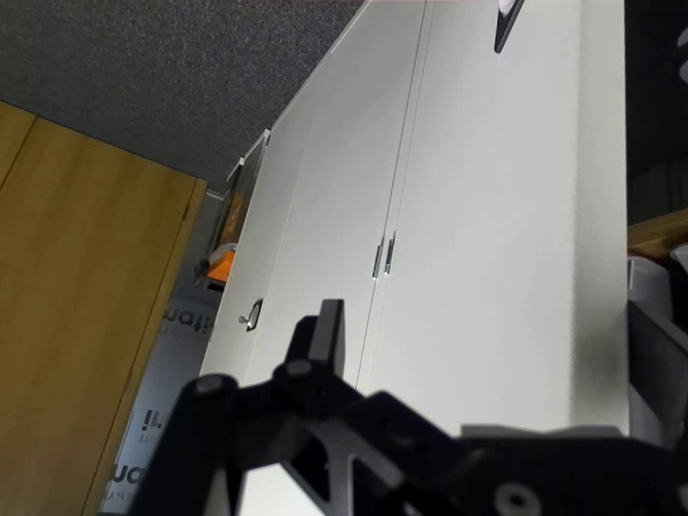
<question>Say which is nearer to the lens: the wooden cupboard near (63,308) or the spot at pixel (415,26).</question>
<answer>spot at pixel (415,26)</answer>
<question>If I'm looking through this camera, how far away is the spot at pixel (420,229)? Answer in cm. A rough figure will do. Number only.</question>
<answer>75</answer>
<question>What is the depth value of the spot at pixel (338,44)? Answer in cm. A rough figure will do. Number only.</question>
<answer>170</answer>
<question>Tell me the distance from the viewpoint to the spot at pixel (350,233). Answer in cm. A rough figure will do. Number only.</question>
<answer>102</answer>
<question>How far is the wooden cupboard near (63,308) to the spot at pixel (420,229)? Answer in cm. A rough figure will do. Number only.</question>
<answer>240</answer>
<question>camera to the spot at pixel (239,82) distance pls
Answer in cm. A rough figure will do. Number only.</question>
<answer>209</answer>
